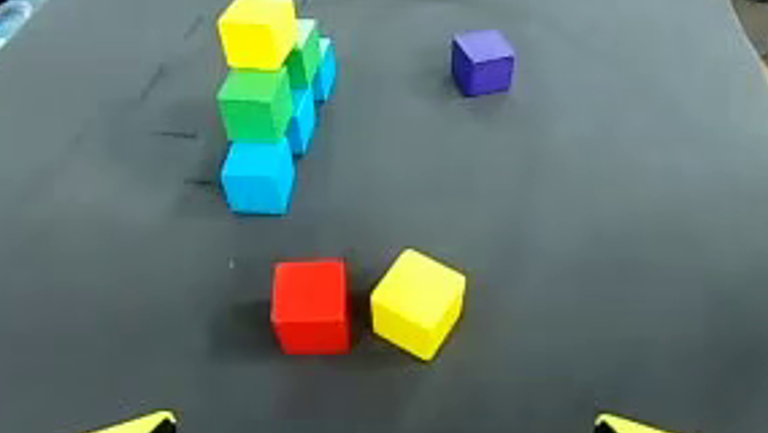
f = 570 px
Operator: Would the lens need a longer focus distance for the red cube near (312, 312) than for the purple cube near (480, 52)?
Robot: no
Operator: Picture this frame reflected across its horizontal center line. On which side of the purple cube near (480, 52), right or left, does the red cube near (312, 312) land?
Robot: left
Operator: If a cover slid in from the right edge of the image, would the purple cube near (480, 52) be hidden after or before the green cube near (252, 96)?
Robot: before
Operator: If you ran a tape measure from the lens to each object, which of the purple cube near (480, 52) or the red cube near (312, 312) would give the larger reading?
Robot: the purple cube
Operator: Scanning the photo bottom row first and moving up, which gets encountered earlier, the purple cube near (480, 52) or the red cube near (312, 312)?
Robot: the red cube
